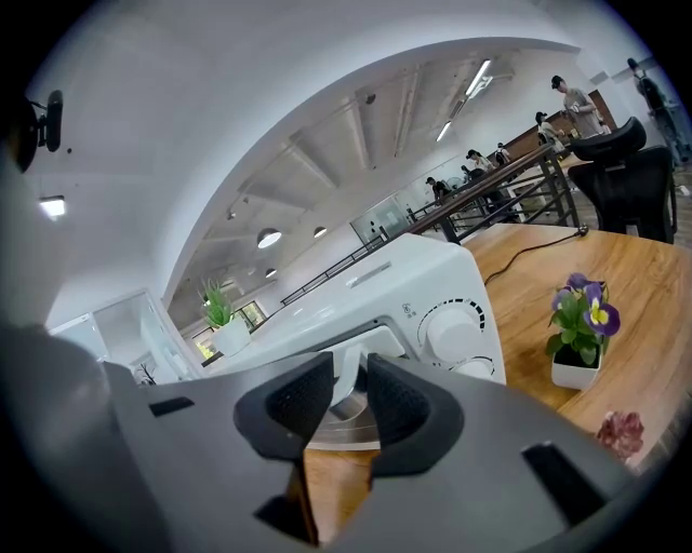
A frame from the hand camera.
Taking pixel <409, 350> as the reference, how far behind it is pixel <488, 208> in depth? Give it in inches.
I'd say 75 in.
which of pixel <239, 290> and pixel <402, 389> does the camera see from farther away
Pixel <239, 290> is more distant.
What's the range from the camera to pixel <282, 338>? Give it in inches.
It's 6 in away.
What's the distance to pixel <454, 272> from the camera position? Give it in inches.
It's about 4 in away.
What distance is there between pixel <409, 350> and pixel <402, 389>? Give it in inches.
Looks like 2 in.
